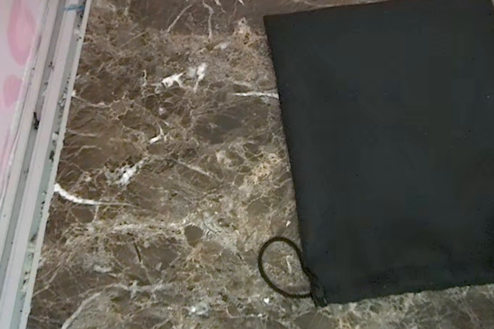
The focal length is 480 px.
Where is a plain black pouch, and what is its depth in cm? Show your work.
Position in the image: (418, 170)
Opposite edges: (391, 1), (435, 289)
Size in the image = √((435 − 391)² + (289 − 1)²) = 291 px
True size ≈ 23.6 cm
Depth = focal length × true size ÷ size in the image = 480 × 23.6 ÷ 291 = 38.9 cm
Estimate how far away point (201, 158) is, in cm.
42.8
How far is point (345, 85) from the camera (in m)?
0.422
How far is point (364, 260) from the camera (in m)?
0.380
